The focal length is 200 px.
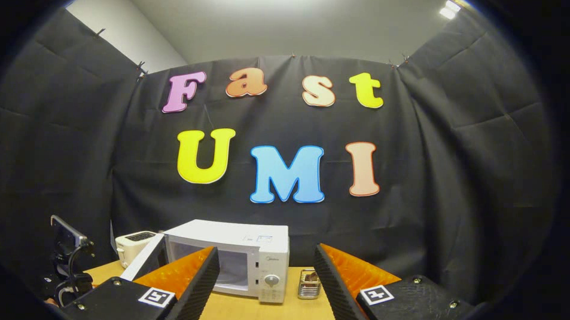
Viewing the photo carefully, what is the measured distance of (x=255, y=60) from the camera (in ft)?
3.52

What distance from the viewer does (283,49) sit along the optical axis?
2363 mm

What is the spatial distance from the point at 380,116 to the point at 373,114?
1.78 inches

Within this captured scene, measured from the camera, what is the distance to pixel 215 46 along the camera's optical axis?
7.054ft

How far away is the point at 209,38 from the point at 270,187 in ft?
8.16

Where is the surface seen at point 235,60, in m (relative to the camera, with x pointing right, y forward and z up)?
(-0.306, 1.076, 0.754)

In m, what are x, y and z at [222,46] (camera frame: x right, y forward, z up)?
(-0.820, 2.166, 1.847)

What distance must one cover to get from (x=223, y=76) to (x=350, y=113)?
2.545 ft

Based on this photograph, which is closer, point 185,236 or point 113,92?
point 185,236

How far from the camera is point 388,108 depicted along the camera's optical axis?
971 millimetres

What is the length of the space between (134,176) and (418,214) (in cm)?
159.0

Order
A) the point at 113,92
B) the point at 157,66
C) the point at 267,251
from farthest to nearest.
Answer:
the point at 157,66 > the point at 113,92 > the point at 267,251

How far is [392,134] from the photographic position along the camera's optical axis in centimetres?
93.1

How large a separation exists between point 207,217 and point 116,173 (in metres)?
0.73

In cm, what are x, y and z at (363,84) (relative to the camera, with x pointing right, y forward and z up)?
(48.6, 102.3, 52.3)

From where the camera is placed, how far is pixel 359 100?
992 millimetres

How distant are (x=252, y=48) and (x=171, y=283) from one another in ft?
9.69

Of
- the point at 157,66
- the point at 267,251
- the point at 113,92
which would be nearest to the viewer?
the point at 267,251

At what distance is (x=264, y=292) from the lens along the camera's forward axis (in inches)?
17.17

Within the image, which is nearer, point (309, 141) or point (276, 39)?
point (309, 141)

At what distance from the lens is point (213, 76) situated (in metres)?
1.03

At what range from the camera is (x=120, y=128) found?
912mm
